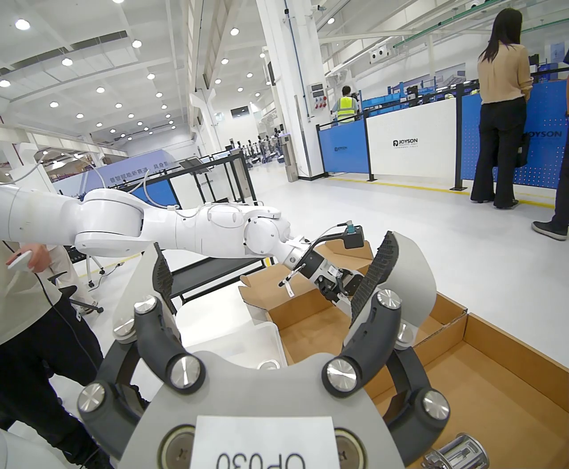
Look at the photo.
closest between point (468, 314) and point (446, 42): point (468, 314)
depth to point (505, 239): 1.57 m
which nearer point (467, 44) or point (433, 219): point (433, 219)
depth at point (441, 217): 2.11 m
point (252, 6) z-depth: 3.66 m
